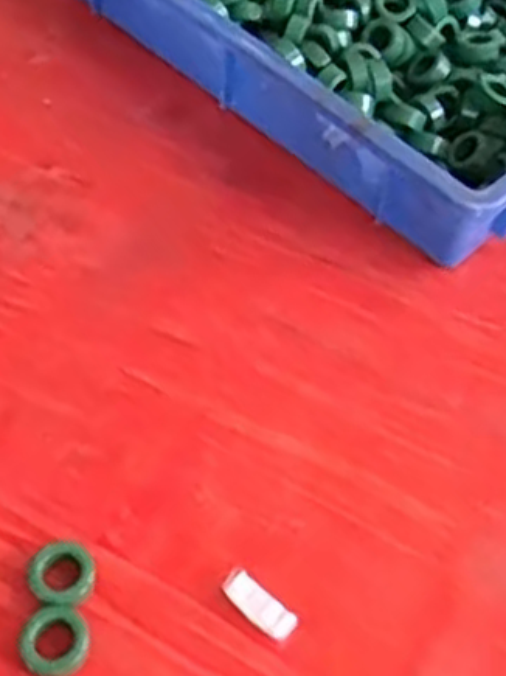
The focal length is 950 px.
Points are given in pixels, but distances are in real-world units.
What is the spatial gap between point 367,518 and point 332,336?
11.9 cm

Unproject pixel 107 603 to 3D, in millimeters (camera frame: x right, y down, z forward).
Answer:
(-70, 127, 474)

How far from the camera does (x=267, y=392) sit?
21.71 inches

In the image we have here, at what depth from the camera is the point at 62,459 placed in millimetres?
515

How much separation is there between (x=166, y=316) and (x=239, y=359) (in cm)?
5.5

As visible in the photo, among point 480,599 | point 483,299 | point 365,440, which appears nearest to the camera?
point 480,599

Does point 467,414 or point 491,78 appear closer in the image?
point 467,414

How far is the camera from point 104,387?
1.790 ft

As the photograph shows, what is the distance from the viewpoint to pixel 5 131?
658mm

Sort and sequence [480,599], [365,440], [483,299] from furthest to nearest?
[483,299] → [365,440] → [480,599]

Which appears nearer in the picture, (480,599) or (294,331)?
(480,599)

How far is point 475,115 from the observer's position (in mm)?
641

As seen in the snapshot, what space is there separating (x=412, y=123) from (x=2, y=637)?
397 mm

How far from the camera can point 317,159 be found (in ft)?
2.071

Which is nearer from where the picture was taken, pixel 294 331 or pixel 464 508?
pixel 464 508

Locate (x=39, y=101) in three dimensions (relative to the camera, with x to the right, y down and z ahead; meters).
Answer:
(-0.154, -0.171, 0.684)

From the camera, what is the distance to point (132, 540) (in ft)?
1.627

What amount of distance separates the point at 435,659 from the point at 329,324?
205 millimetres

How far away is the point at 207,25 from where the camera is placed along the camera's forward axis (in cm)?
63.6

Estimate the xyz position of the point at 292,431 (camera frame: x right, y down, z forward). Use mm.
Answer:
(22, 52, 538)

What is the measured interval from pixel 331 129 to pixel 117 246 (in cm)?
15.8

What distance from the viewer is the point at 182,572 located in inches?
19.13

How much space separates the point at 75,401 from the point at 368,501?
171mm
